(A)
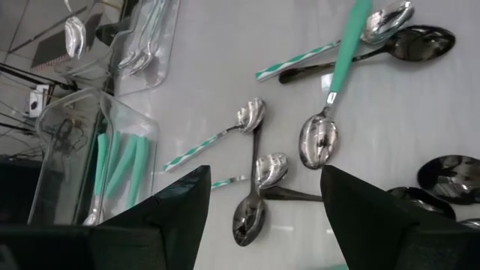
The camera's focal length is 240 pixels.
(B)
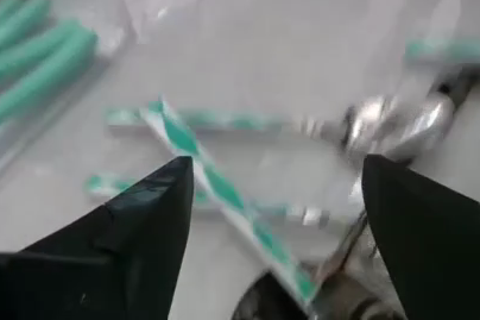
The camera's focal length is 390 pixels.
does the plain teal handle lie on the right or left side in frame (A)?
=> right
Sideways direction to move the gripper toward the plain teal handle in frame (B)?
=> left
